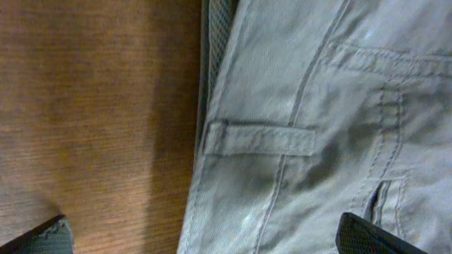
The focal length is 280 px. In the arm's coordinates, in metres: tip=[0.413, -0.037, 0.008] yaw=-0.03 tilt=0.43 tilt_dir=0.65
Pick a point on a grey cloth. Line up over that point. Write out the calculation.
Grey cloth: at (338, 134)
Going straight down, the gripper lands at: (189, 206)
Error right in the picture ≈ 0.075 m
Error up in the picture ≈ 0.026 m
Picture right, in the arm's axes = (cos(yaw), sin(yaw)) = (cos(-0.03), sin(-0.03)) = (1.000, -0.030)
Picture up, in the arm's axes = (-sin(yaw), cos(yaw)) = (0.030, 1.000)
Move = error right × picture right + error up × picture up = 0.075 × (1.000, -0.030) + 0.026 × (0.030, 1.000) = (0.076, 0.024) m
Goal = tip + move = (0.413, -0.037) + (0.076, 0.024) = (0.489, -0.013) m
Distance to move = √(0.076² + 0.024²) = 0.080 m
Lined up already (within 0.02 m)? 0.080 ≥ 0.02, so no
